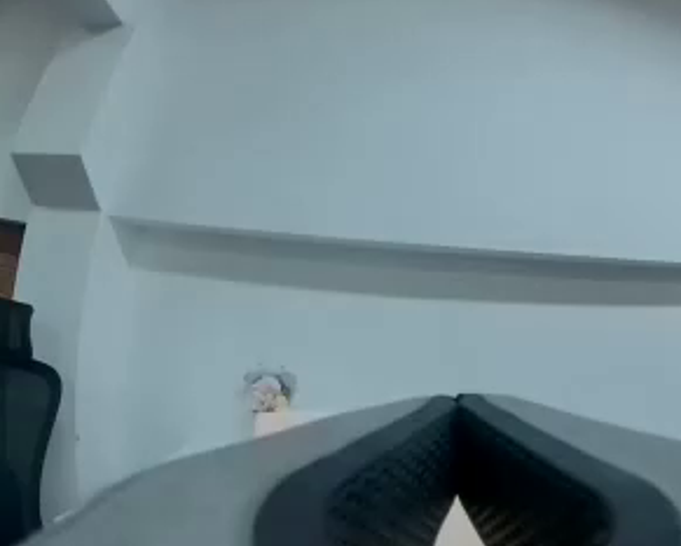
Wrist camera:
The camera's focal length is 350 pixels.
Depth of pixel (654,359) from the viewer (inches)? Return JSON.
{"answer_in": 38.6}
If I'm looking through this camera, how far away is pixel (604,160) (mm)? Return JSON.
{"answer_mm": 961}
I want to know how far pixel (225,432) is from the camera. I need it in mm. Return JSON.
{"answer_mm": 1239}
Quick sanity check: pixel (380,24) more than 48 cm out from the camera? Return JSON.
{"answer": true}
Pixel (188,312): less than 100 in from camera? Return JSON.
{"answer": true}
